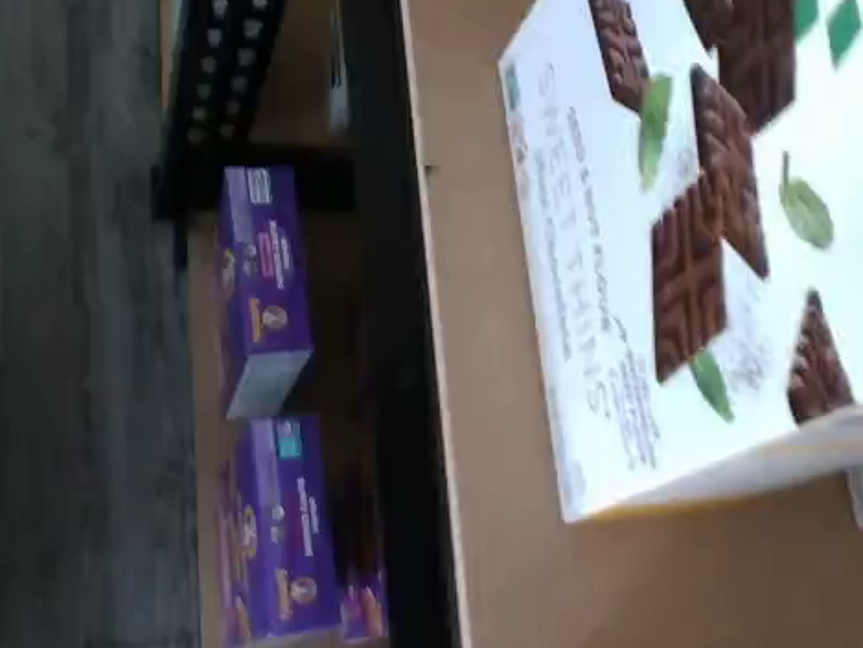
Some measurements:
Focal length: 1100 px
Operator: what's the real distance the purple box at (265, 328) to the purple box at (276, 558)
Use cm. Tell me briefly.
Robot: Somewhere around 15.3cm.
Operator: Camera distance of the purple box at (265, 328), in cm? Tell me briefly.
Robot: About 75.0cm from the camera.
